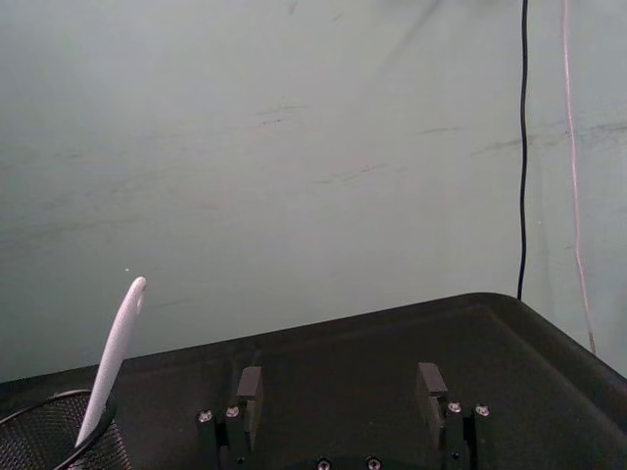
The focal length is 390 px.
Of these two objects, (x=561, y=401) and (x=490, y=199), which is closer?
(x=561, y=401)

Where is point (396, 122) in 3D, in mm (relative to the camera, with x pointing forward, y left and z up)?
(731, -159, 214)

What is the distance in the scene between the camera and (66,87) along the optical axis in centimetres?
68.2

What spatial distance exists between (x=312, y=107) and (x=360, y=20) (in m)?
0.171

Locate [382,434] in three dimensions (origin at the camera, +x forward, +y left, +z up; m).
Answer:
(0.325, -0.059, -0.169)

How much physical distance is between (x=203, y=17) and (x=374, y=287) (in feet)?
1.987

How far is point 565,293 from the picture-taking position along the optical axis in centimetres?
85.2

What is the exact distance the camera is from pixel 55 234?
29.55 inches

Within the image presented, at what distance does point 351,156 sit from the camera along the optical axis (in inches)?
29.30

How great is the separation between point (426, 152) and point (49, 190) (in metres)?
0.727

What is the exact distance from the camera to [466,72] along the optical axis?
2.336ft

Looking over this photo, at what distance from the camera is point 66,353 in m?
0.818

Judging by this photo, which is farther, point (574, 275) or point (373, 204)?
point (574, 275)

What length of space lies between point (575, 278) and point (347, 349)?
0.679 meters

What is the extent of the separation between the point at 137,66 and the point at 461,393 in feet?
2.335

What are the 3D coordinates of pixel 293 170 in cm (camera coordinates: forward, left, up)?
(74.6, 3.7, 12.5)

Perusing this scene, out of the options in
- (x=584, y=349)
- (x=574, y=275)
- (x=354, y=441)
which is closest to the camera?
(x=354, y=441)

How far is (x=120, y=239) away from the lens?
760 mm

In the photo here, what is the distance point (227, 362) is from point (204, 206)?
0.390m

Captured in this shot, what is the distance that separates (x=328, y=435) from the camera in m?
0.330

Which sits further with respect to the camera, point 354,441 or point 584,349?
point 584,349

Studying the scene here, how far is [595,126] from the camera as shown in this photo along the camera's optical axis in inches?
29.57

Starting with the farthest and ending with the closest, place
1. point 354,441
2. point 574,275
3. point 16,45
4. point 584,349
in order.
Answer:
point 574,275, point 16,45, point 584,349, point 354,441
